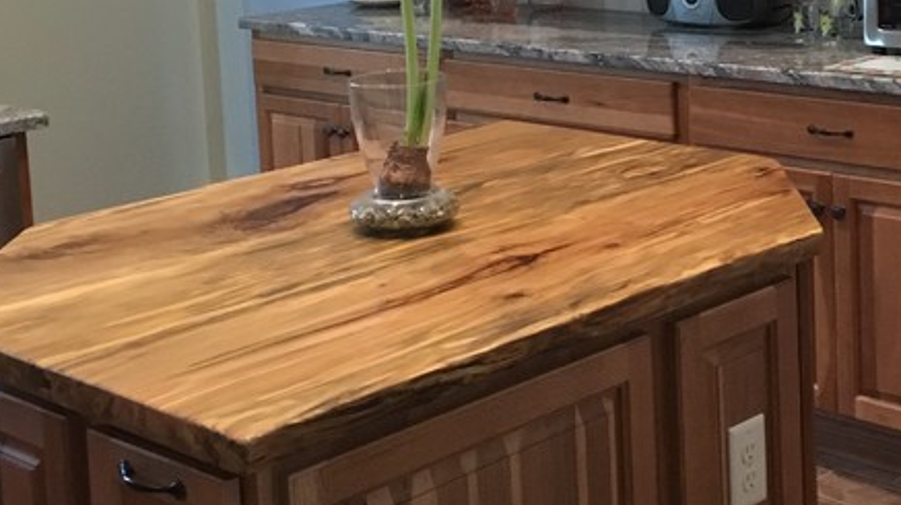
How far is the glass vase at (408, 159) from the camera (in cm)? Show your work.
Edges: (399, 76), (401, 236)
Actual size ~ 22.4 cm
Size in the image = sqrt((401 - 399)**2 + (236 - 76)**2) = 160 px
Focal length ~ 1690 px
Depth = focal length * actual size / size in the image = 1690 * 22.4 / 160 = 236.6 cm
